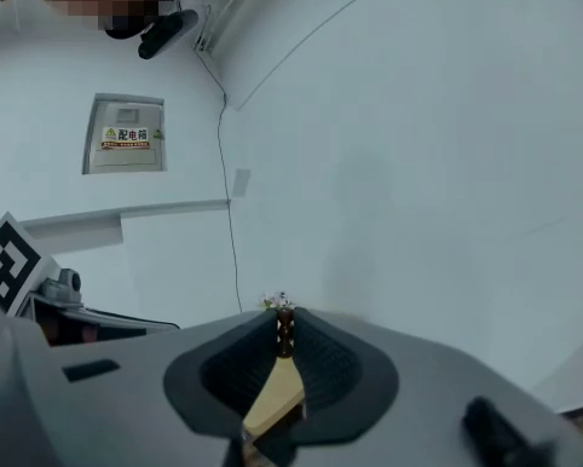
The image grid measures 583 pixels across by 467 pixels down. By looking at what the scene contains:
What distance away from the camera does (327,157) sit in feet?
2.568

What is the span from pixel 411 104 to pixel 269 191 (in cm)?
84.0

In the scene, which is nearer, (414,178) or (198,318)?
(414,178)

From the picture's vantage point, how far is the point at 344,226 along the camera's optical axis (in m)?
0.791

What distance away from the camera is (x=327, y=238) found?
0.863 meters

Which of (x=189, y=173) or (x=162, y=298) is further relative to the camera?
(x=189, y=173)

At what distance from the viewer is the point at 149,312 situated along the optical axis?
0.778 meters

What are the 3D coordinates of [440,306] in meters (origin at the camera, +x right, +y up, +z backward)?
(0.527, -0.267, -0.533)

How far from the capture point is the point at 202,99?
3.810ft

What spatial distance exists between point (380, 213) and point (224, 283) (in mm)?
989

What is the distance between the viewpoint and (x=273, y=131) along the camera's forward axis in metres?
0.975

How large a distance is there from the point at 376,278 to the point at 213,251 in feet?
3.095

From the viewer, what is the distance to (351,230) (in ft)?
2.524

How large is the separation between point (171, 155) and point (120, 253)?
66.4cm

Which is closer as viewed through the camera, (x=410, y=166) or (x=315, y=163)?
(x=410, y=166)

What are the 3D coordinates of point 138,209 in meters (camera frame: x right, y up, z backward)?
(-0.840, 0.116, -0.814)

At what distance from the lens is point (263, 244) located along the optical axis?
119.5cm

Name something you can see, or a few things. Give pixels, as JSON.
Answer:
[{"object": "handle", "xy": [283, 329]}]
